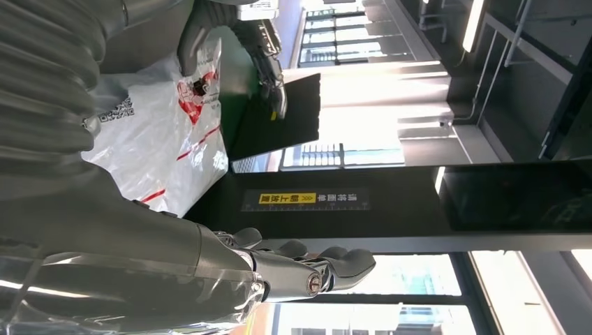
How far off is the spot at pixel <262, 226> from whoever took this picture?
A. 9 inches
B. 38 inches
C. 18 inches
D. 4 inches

C.

